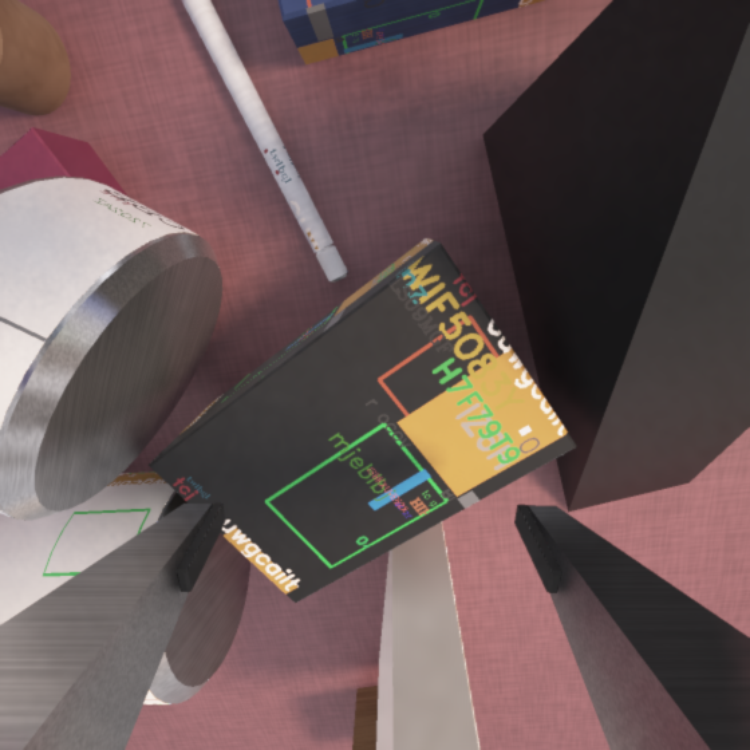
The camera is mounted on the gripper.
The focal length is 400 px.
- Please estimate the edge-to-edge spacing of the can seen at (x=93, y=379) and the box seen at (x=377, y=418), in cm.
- About 0.9 cm
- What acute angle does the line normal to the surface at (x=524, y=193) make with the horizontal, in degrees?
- About 0°
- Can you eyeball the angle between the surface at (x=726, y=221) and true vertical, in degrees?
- About 55°
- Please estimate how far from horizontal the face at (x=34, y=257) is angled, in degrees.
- About 47°
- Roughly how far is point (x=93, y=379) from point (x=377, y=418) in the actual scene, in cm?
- About 6.6 cm
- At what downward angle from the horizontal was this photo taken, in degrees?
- About 70°
